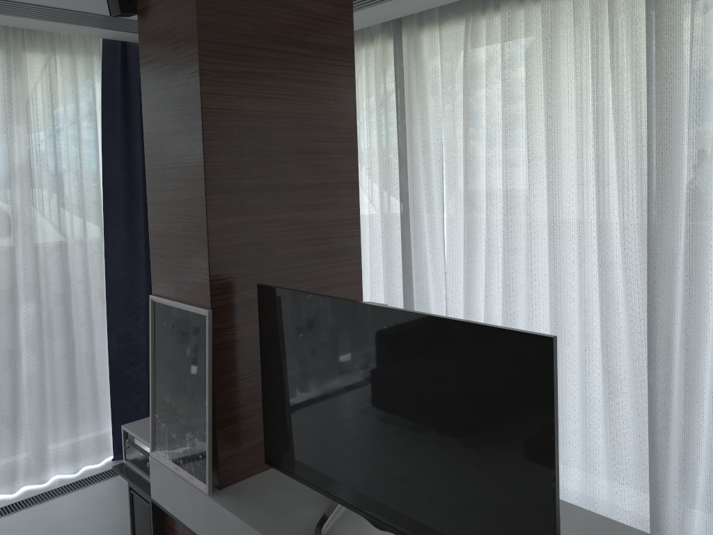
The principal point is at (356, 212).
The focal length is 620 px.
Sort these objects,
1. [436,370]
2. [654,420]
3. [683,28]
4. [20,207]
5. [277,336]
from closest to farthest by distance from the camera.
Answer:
[436,370] → [277,336] → [683,28] → [654,420] → [20,207]

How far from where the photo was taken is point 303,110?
261 cm

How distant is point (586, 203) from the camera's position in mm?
2794

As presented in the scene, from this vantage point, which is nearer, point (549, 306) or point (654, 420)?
point (654, 420)

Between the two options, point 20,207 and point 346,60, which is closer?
point 346,60

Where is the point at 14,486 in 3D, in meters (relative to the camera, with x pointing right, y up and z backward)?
(-1.88, -1.50, -3.38)

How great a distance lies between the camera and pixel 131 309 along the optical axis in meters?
3.80

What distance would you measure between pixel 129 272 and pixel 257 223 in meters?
1.71

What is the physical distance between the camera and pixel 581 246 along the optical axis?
9.20 ft

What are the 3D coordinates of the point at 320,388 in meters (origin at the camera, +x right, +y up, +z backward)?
(-0.12, -0.60, -2.11)

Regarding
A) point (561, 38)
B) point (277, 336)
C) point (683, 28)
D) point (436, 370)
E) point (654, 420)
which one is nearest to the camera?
point (436, 370)

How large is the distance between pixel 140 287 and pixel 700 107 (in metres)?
3.16

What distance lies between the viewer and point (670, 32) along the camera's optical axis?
8.06 feet

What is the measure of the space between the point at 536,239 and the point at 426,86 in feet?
3.49

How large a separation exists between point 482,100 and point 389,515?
2.07 metres

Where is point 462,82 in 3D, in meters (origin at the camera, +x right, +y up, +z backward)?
(0.56, 0.69, -3.27)

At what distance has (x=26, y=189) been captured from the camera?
135 inches

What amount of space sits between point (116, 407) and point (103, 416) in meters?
0.09

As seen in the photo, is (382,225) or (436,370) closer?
(436,370)

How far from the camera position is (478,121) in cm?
319

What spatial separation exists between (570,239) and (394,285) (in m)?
1.17

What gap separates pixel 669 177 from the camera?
2.50 m

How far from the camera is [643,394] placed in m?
2.65
